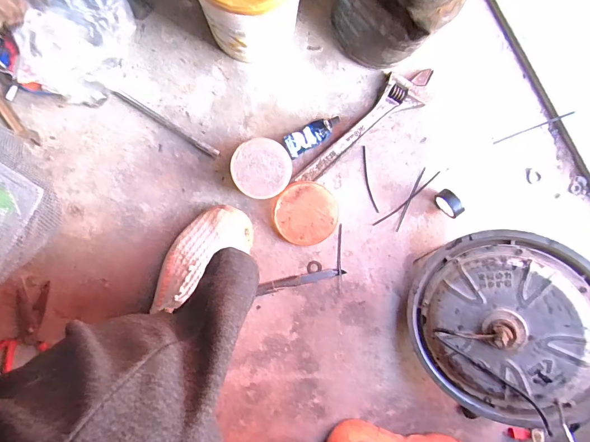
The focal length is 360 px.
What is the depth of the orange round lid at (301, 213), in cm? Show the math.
Edges: (271, 213), (339, 213)
Physical size ≈ 10.5 cm
Size in the image = 339 - 271 = 68 px
Depth = focal length * physical size / size in the image = 360 * 10.5 / 68 = 55.6 cm
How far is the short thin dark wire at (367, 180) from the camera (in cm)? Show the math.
Edges: (362, 145), (376, 213)
Physical size ≈ 11.1 cm
Size in the image = sqrt((376 - 362)^2 + (213 - 145)^2) = 69 px
Depth = focal length * physical size / size in the image = 360 * 11.1 / 69 = 57.9 cm
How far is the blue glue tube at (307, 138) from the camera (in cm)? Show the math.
Edges: (285, 149), (339, 117)
Physical size ≈ 9.5 cm
Size in the image = sqrt((339 - 285)^2 + (149 - 117)^2) = 63 px
Depth = focal length * physical size / size in the image = 360 * 9.5 / 63 = 54.3 cm
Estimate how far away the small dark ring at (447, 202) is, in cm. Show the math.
Edges: (438, 192), (460, 215)
Physical size ≈ 4.9 cm
Size in the image = sqrt((460 - 438)^2 + (215 - 192)^2) = 32 px
Depth = focal length * physical size / size in the image = 360 * 4.9 / 32 = 55.1 cm
